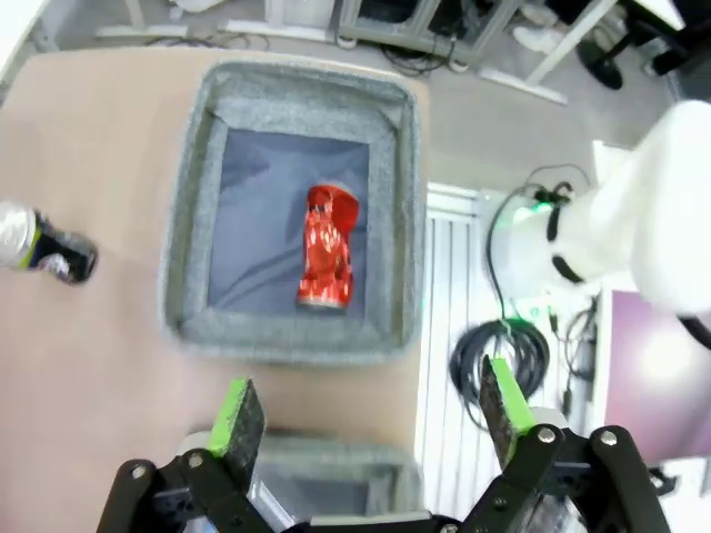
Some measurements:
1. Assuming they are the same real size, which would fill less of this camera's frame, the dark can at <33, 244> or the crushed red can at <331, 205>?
The crushed red can.
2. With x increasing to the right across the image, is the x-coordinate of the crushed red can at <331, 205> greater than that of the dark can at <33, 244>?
Yes.
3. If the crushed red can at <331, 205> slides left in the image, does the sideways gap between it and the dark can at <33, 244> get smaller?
Yes.
